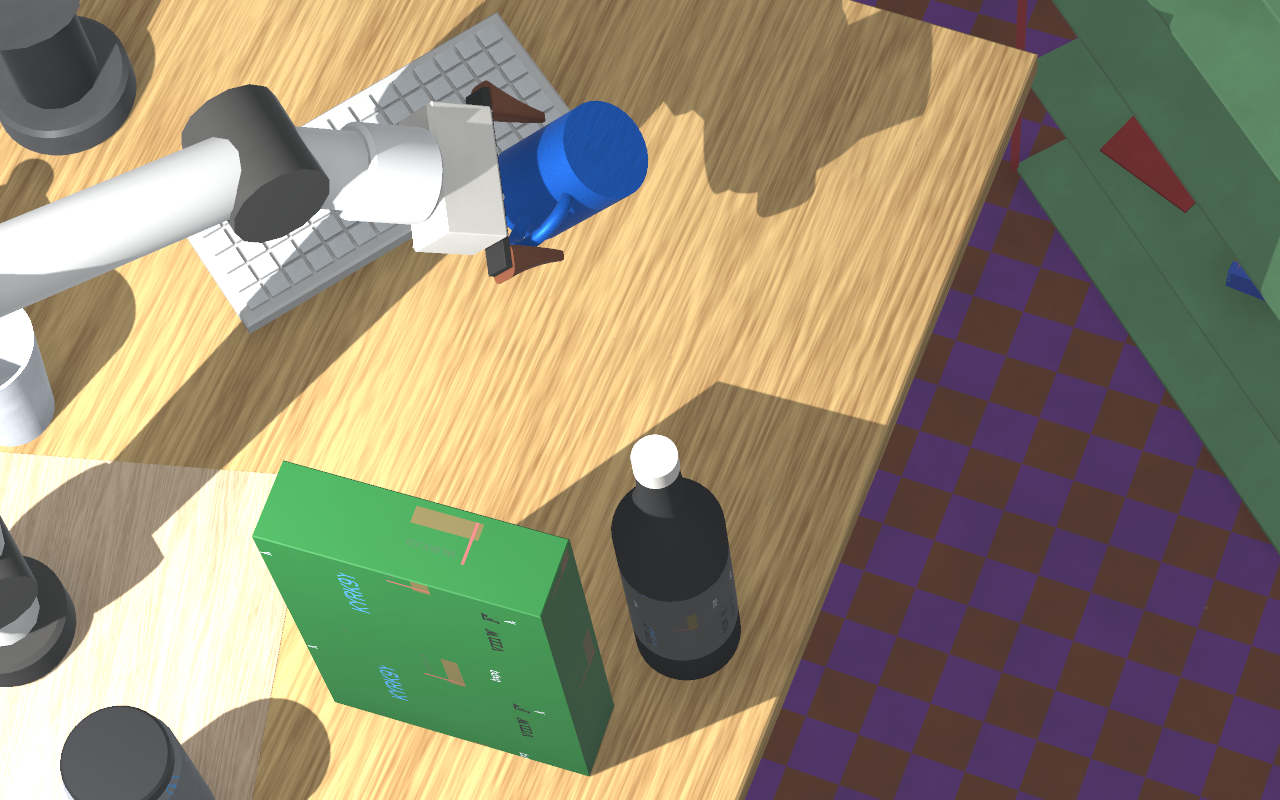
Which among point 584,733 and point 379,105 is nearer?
point 584,733

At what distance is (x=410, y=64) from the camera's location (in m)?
2.44

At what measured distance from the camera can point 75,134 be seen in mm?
2415

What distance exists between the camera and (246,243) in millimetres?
2375

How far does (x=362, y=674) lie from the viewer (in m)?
2.14

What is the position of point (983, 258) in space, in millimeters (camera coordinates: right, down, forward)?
(341, -141, 3092)

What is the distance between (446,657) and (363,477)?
0.29 metres

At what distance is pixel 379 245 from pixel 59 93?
279 mm

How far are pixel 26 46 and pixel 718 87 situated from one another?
0.53 m

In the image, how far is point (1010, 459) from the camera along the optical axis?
9.829 ft

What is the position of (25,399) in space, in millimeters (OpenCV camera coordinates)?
(-449, 0, 2273)

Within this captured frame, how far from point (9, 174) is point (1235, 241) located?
3.363 feet

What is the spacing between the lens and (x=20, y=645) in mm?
2226

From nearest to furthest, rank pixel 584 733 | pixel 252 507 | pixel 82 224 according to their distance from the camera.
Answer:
pixel 82 224
pixel 584 733
pixel 252 507

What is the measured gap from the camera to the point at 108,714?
208.2 cm

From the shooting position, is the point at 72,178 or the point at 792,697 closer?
the point at 72,178

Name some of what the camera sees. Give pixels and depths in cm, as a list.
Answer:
- box (439, 616): 197.3 cm
- mug (570, 171): 212.8 cm

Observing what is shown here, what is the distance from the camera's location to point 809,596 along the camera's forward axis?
87.78 inches
